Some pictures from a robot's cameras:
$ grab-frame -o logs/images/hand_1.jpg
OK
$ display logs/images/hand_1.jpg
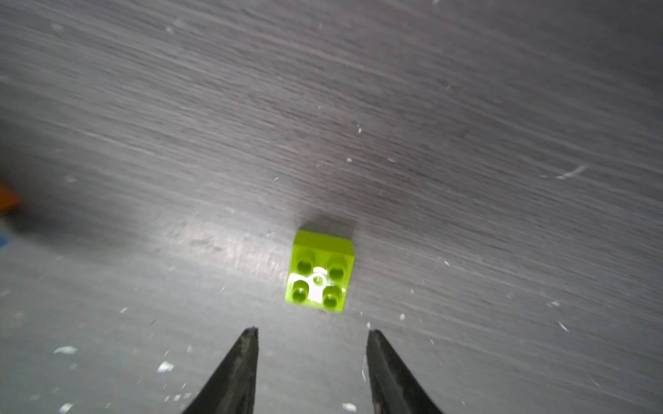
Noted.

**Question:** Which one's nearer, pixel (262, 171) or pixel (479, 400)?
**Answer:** pixel (262, 171)

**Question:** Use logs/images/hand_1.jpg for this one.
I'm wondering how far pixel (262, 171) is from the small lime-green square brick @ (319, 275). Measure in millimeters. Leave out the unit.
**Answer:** 59

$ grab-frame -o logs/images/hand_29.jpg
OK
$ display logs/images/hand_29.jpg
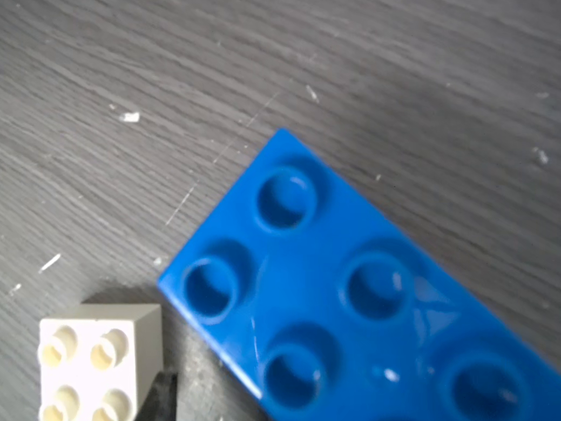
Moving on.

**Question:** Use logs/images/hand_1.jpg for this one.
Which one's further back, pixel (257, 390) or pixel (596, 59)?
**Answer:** pixel (257, 390)

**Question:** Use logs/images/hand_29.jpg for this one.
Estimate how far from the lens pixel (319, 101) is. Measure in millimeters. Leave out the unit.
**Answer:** 108

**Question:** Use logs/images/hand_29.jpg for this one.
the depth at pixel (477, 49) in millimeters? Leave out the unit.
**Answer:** 103

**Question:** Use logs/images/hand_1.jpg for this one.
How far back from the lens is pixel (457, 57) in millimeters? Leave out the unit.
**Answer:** 105

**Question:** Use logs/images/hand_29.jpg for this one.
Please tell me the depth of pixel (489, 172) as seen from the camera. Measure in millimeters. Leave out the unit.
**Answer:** 104

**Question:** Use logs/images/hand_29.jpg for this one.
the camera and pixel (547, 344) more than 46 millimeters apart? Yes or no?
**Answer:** Yes

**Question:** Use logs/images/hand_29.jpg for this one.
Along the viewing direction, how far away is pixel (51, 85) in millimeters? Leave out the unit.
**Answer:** 118

